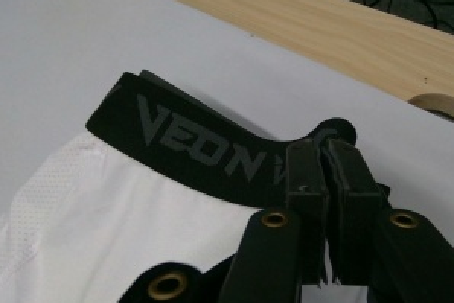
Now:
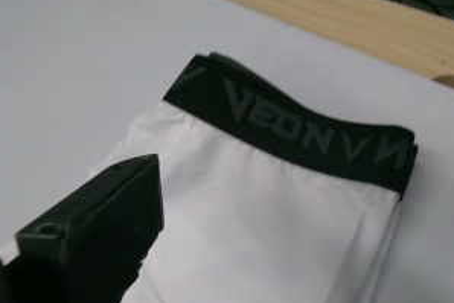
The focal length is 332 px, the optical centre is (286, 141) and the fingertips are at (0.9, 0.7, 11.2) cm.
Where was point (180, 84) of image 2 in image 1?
[99, 107]
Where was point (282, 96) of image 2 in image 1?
[206, 112]
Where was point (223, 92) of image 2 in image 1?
[135, 110]
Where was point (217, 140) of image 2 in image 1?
[124, 169]
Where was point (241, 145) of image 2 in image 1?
[150, 173]
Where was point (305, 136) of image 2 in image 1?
[230, 161]
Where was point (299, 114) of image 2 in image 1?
[225, 135]
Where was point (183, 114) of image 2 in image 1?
[94, 141]
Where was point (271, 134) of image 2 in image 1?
[188, 159]
